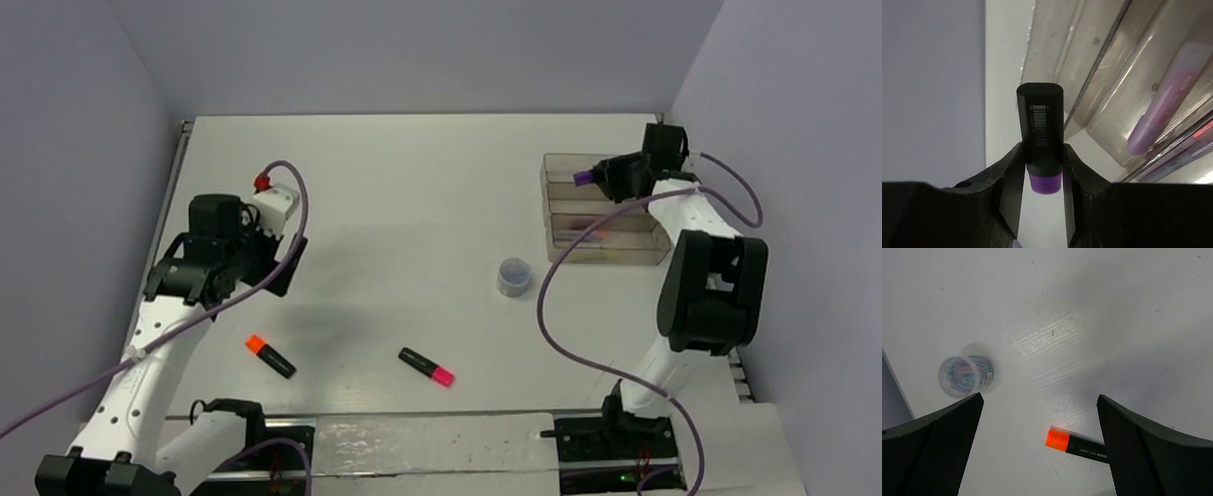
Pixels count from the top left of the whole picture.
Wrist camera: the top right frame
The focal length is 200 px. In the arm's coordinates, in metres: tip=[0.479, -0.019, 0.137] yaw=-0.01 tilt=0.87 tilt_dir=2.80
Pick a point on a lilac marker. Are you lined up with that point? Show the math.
Lilac marker: pixel (1166, 98)
Spot straight below the gripper: (1130, 97)
Error right in the image ≈ 0.038 m
Error up in the image ≈ 0.017 m
Image right, in the arm's axes = (cos(yaw), sin(yaw)) = (cos(-0.01), sin(-0.01)) = (1.000, -0.010)
Image up, in the arm's axes = (-sin(yaw), cos(yaw)) = (0.010, 1.000)
Move = error right × image right + error up × image up = 0.038 × (1.000, -0.010) + 0.017 × (0.010, 1.000) = (0.038, 0.017) m
Goal = tip + move = (0.479, -0.019) + (0.038, 0.017) = (0.517, -0.002) m
Length of the move = √(0.038² + 0.017²) = 0.042 m
Lined up (within 0.02 m)? 0.042 ≥ 0.02, so no
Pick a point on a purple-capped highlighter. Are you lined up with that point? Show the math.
Purple-capped highlighter: pixel (1041, 129)
Spot straight below the gripper: (1130, 97)
Error right in the image ≈ 0.014 m, after correcting for the viewing angle (in raw pixels, the point is left of the landing spot)
Error up in the image ≈ 0.031 m, after correcting for the viewing angle (in raw pixels, the point is below the landing spot)
Image right, in the arm's axes = (cos(yaw), sin(yaw)) = (cos(-0.01), sin(-0.01)) = (1.000, -0.010)
Image up, in the arm's axes = (-sin(yaw), cos(yaw)) = (0.010, 1.000)
Move = error right × image right + error up × image up = 0.014 × (1.000, -0.010) + 0.031 × (0.010, 1.000) = (0.014, 0.031) m
Goal = tip + move = (0.479, -0.019) + (0.014, 0.031) = (0.493, 0.012) m
Length of the move = √(0.014² + 0.031²) = 0.034 m
Lined up (within 0.02 m)? 0.034 ≥ 0.02, so no
